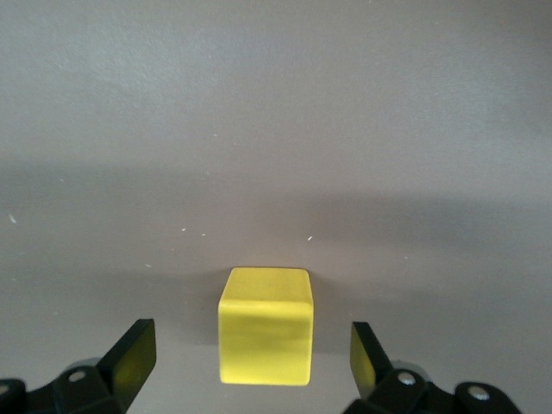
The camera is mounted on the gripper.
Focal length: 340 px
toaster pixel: toaster not visible
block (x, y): (265, 337)
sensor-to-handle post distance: no handle post in this image
